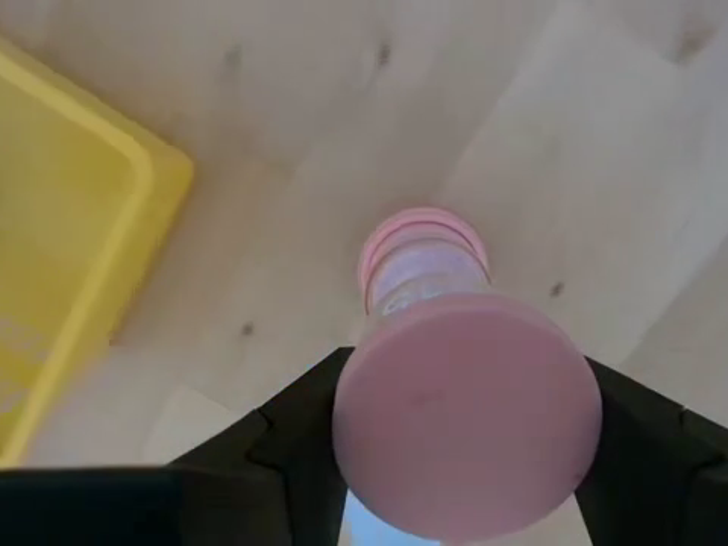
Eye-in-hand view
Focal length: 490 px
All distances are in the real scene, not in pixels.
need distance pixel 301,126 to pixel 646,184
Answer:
116 mm
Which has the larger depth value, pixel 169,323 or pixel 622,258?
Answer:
Pixel 169,323
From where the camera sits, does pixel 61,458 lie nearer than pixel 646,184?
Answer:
Nope
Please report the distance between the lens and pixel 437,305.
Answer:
71 mm
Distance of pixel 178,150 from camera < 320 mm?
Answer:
Yep
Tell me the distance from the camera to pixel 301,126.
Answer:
166 mm
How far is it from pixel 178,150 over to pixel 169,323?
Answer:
65 mm
